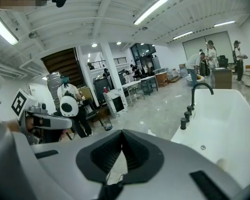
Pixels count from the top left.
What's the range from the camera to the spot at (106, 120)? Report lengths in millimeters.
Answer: approx. 1683 millimeters
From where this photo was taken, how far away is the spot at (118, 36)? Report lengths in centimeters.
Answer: approx. 240.6 centimeters
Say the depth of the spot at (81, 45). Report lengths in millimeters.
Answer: approx. 1819 millimeters
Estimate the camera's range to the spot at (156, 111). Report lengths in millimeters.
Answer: approx. 1830 millimeters
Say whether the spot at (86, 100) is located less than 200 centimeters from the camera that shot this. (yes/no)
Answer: yes
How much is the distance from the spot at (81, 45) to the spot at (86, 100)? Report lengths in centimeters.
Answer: approx. 194.4 centimeters
